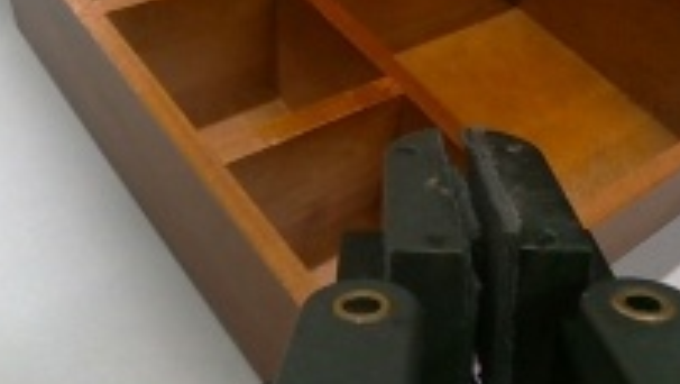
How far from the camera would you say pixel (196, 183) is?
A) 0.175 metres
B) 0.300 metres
A
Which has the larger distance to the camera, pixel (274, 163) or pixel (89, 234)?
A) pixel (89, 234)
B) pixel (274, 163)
A
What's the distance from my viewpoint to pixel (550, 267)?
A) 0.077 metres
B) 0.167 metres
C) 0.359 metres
A
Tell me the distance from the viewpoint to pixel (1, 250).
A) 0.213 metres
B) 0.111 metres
A
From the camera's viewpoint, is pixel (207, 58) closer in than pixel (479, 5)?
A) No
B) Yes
B
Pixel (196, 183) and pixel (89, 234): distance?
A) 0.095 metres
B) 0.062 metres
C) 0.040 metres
B
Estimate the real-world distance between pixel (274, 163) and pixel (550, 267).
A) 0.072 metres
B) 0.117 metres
B
